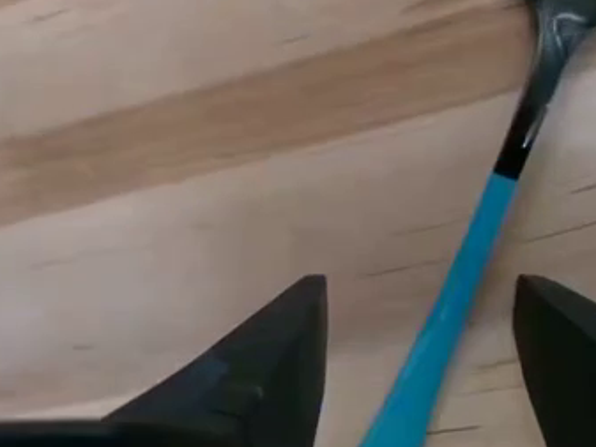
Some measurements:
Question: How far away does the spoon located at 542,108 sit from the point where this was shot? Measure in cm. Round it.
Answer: approx. 10 cm

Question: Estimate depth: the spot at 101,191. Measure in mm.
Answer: approx. 123 mm

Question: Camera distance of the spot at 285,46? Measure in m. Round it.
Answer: approx. 0.11 m

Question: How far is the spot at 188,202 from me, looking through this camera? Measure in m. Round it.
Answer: approx. 0.12 m

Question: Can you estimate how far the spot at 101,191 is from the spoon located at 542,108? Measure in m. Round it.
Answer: approx. 0.09 m

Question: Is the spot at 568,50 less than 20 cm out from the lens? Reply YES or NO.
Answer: YES

